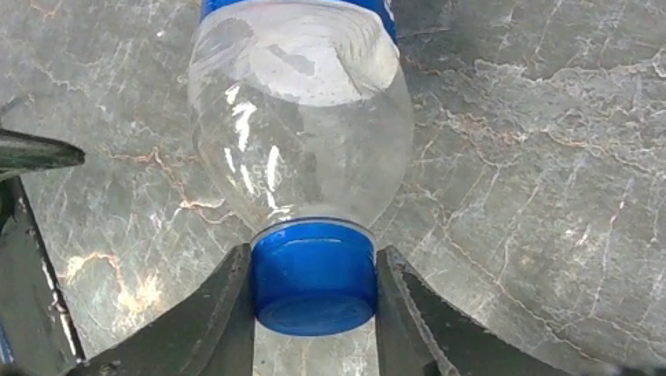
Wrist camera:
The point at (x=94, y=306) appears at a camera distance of 33.6 cm.
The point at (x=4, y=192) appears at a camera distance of 43.6 cm.
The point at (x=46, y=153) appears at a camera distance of 17.6 cm.
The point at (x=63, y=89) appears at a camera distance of 43.2 cm.
